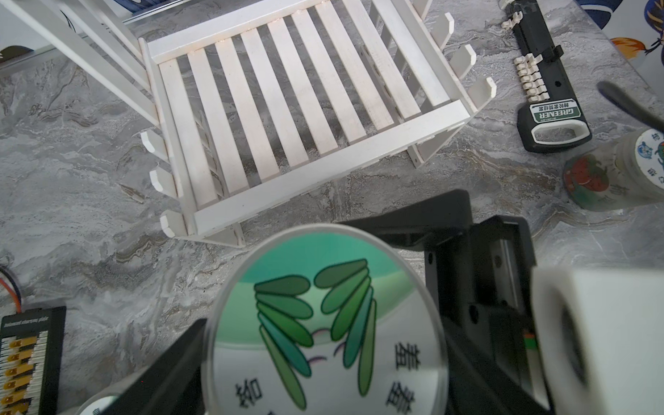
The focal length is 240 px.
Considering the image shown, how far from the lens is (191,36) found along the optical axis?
252 millimetres

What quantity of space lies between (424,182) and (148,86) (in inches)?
14.12

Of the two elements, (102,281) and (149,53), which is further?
(102,281)

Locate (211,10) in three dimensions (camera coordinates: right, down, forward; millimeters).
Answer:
(-221, -339, 423)

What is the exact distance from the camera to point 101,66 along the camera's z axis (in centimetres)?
16.3

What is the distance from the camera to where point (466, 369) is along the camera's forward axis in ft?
0.241

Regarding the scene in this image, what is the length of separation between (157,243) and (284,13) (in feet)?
1.087

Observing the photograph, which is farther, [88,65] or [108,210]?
[108,210]

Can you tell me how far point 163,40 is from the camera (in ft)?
0.816

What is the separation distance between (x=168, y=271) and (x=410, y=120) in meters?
0.358

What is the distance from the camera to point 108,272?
1.093ft

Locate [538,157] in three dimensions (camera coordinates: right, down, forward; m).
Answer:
(0.313, -0.073, 0.380)

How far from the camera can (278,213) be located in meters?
0.355

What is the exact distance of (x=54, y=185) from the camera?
0.355 meters

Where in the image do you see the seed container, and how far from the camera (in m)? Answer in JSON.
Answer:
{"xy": [327, 331], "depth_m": 0.081}

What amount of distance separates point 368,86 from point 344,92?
0.087ft

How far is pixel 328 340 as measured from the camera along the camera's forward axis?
0.081 m

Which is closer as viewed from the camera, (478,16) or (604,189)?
(604,189)

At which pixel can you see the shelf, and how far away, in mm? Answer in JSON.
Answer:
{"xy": [282, 106], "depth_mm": 243}
